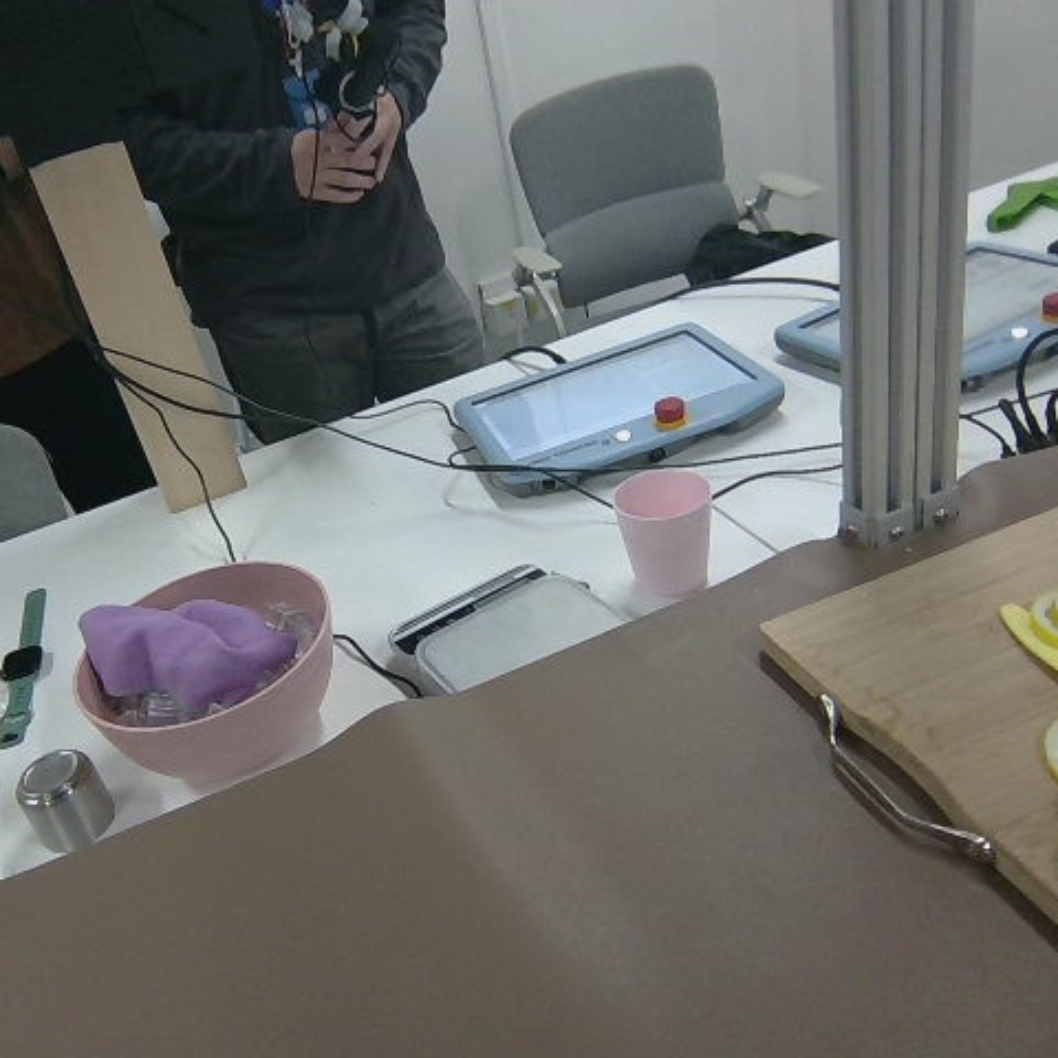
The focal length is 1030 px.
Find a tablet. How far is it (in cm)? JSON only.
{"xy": [587, 417], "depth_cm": 104.9}
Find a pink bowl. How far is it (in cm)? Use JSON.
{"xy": [228, 743], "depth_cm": 68.3}
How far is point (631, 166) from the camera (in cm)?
212.1
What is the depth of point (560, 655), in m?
0.629
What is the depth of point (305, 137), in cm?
121.0
